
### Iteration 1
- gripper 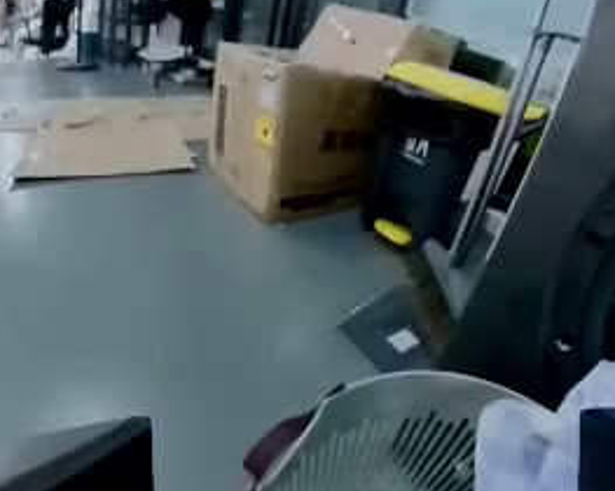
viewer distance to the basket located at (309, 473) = 0.33m

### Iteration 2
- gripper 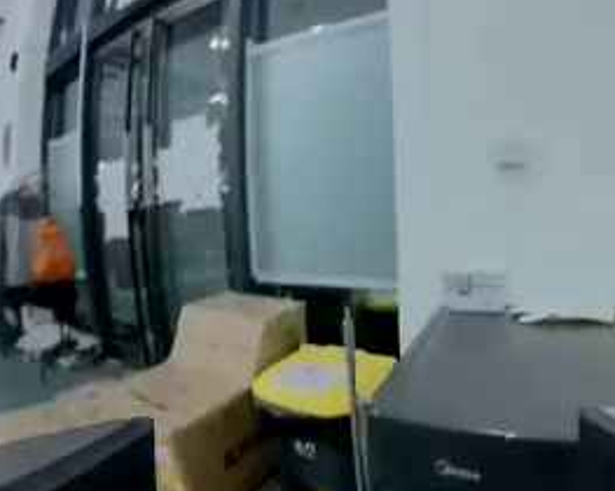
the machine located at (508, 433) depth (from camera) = 0.27m
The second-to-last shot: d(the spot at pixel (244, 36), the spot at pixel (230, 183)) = 1.90m
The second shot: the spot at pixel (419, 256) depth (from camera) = 1.11m
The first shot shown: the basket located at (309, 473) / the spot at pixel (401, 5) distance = 1.79m
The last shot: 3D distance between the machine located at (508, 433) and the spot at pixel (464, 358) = 0.19m
